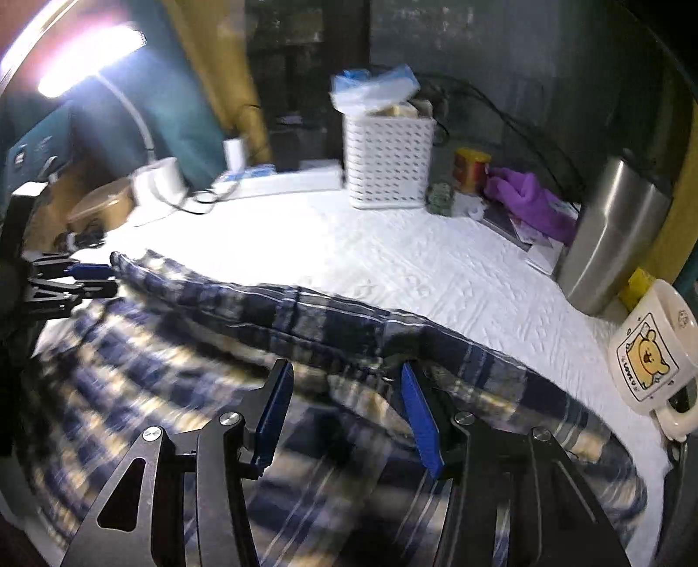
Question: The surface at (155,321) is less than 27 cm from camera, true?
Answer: Yep

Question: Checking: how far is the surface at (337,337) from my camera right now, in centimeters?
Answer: Estimated at 13.1 cm.

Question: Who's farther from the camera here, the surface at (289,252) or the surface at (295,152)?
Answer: I think the surface at (295,152).

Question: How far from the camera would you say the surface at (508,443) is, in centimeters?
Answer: I'd say 6.5 cm.

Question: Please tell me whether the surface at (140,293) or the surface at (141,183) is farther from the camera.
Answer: It would be the surface at (141,183).

